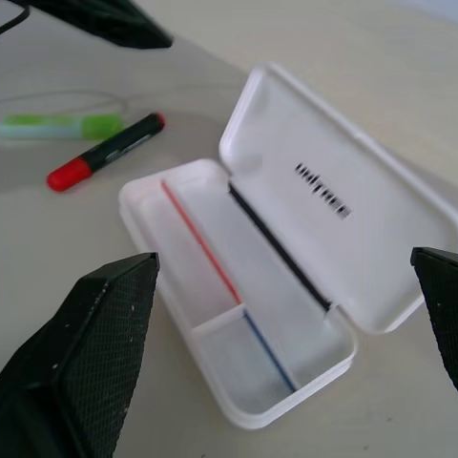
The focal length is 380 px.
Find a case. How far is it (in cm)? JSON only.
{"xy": [284, 245], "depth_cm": 25.0}
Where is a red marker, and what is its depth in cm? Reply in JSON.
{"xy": [81, 167], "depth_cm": 28.4}
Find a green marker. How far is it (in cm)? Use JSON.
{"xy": [17, 126], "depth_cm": 31.2}
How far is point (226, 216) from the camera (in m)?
0.273
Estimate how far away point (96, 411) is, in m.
0.064
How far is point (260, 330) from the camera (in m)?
0.218
